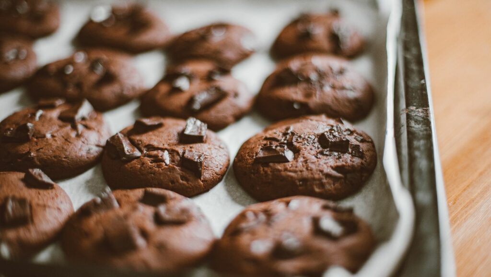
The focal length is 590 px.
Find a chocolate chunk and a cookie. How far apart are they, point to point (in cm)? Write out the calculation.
Chocolate chunk: at (123, 235), depth ≈ 26.5 cm
Cookie: at (139, 231), depth ≈ 27.0 cm
Gap across the image ≈ 0.6 cm
Depth gap = 27.0 - 26.5 = 0.5 cm
Straight-line distance = √(gap across the image² + depth gap²) = √(0.6² + 0.5²) = 0.8 cm
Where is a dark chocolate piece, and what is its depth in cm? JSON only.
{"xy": [206, 98], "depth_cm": 36.2}
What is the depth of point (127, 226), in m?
0.27
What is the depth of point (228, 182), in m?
0.32
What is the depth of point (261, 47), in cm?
43.4
